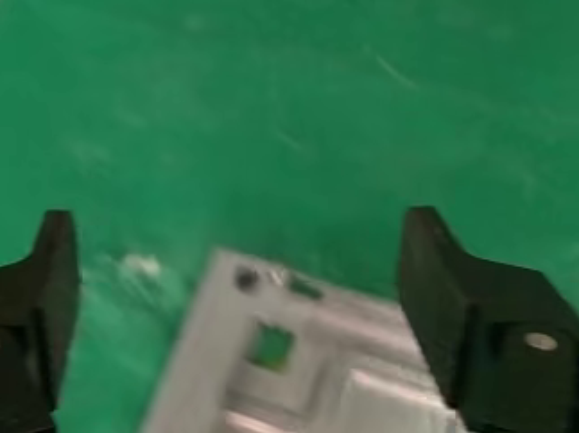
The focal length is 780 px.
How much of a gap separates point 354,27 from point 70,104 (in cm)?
12.3

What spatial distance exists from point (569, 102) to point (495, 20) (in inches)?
1.86

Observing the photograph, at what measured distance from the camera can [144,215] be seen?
28.9 centimetres

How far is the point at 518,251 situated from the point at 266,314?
0.093 metres

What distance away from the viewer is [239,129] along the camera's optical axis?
12.13 inches

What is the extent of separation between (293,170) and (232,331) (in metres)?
0.069

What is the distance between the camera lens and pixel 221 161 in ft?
0.988

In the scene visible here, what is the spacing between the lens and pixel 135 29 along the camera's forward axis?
0.328 metres

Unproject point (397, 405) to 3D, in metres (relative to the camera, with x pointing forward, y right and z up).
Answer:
(0.260, 0.033, -0.061)

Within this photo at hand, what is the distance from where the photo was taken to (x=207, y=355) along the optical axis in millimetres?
263

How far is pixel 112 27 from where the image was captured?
32.9cm

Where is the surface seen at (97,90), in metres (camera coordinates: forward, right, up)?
(0.314, -0.080, 0.052)

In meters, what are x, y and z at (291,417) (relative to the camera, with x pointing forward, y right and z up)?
(0.256, -0.001, -0.065)

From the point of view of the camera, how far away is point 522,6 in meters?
0.342

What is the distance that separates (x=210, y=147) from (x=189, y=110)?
0.020 metres

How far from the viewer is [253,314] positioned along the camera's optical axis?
27.1cm

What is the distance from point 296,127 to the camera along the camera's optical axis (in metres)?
0.309
